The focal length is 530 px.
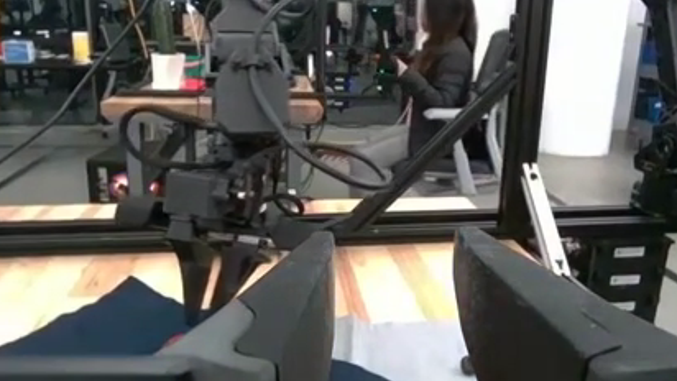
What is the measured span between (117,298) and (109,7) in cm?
395.9

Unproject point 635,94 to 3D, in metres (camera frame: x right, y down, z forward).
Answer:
(2.405, -0.781, 4.233)

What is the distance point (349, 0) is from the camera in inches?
169.98

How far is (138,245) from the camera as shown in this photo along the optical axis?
2.172ft

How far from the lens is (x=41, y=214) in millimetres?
744

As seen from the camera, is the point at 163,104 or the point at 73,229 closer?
the point at 73,229

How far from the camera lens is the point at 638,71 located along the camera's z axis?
418.0 centimetres

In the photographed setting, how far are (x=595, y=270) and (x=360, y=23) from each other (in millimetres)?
3771

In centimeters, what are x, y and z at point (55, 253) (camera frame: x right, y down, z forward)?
(-34.1, 7.6, 64.5)

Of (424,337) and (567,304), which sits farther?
(424,337)

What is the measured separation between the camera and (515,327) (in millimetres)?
77

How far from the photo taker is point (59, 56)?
11.437 feet

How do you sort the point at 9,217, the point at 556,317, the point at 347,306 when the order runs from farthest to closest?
the point at 9,217 > the point at 347,306 > the point at 556,317

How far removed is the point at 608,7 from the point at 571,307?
14.088 ft

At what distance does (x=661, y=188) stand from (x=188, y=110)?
1.492 metres

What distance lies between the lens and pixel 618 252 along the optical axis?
0.746 m

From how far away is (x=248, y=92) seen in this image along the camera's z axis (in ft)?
1.353

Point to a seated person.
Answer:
(444, 41)
